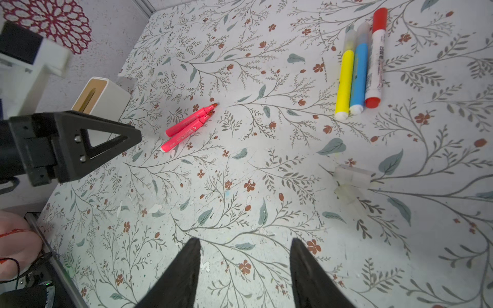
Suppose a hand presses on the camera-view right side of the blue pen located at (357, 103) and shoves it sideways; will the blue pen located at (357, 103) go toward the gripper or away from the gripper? Toward the gripper
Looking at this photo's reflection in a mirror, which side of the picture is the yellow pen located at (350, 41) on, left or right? Left
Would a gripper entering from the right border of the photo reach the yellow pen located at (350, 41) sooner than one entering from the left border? Yes
